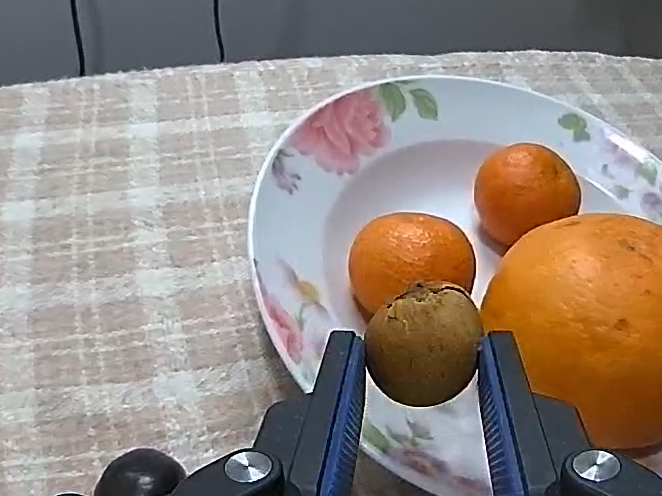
- Grasp planning: width of the kiwi at pixel (425, 337)? Use mm. Roughly is fine.
= 23
- Depth of the dark fruit at pixel (142, 477) from the viewer? Use mm. Roughly is fine.
= 123
